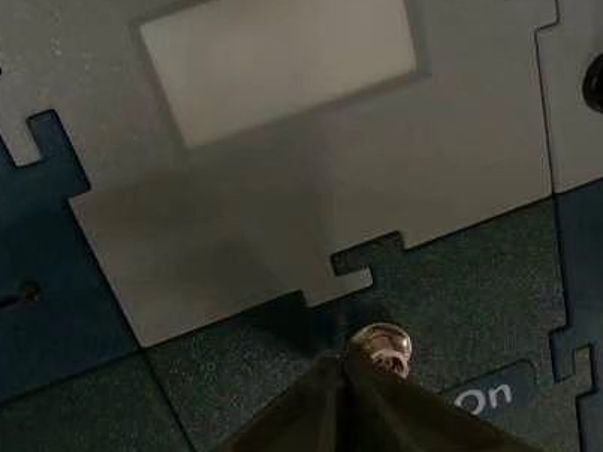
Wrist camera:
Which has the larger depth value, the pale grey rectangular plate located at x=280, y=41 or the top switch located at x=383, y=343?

top switch

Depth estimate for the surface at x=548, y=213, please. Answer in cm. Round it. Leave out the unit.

15

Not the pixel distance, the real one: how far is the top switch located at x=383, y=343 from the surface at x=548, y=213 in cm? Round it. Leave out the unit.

5

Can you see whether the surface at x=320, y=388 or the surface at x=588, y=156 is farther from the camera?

surface at x=588, y=156

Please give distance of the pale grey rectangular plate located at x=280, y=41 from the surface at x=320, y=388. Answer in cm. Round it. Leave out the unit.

6

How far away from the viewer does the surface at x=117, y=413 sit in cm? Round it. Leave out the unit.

14

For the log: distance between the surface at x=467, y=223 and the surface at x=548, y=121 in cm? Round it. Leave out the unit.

3

